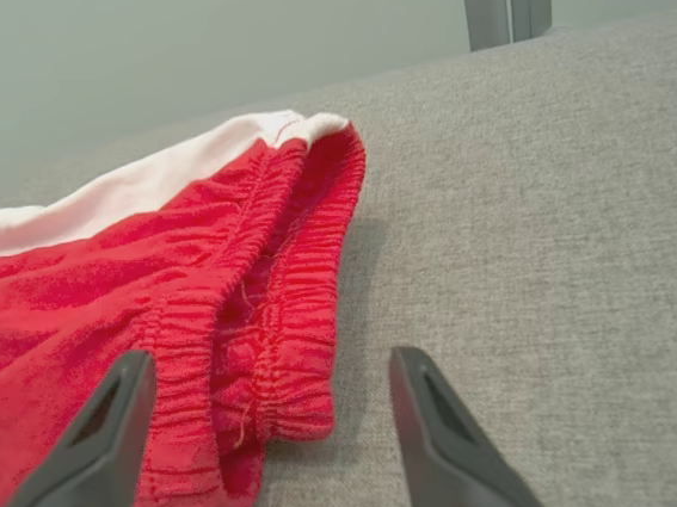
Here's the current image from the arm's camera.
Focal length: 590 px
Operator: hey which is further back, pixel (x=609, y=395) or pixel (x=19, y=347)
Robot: pixel (x=19, y=347)
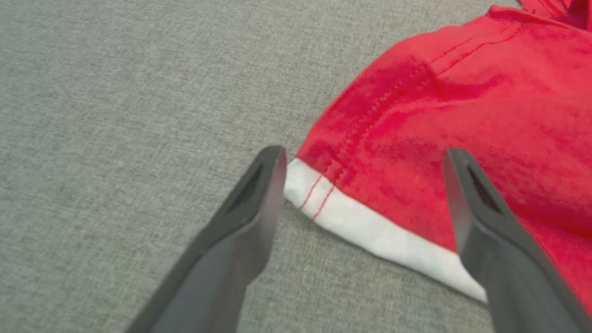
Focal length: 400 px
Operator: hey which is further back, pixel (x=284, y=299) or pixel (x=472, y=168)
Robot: pixel (x=284, y=299)
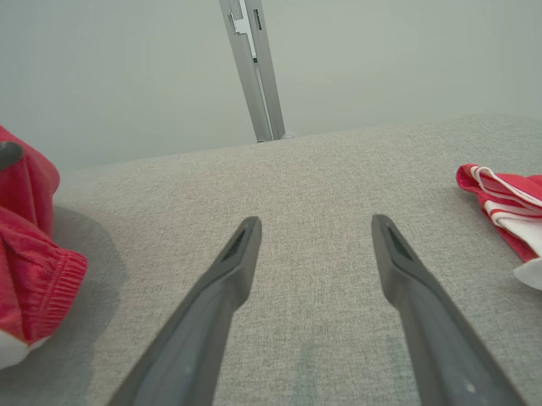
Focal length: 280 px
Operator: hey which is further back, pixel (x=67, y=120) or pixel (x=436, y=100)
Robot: pixel (x=67, y=120)
